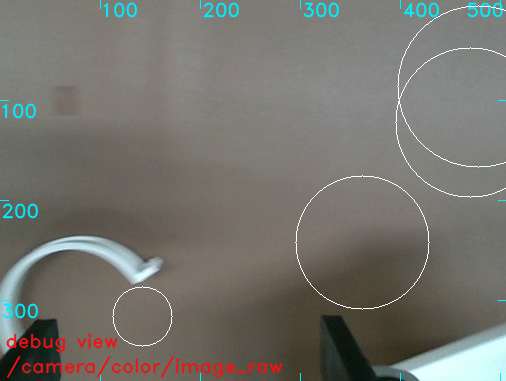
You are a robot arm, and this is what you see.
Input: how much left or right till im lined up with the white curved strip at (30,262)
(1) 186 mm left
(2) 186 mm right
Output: (1) 186 mm left
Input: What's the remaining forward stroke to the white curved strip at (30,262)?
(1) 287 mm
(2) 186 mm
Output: (1) 287 mm
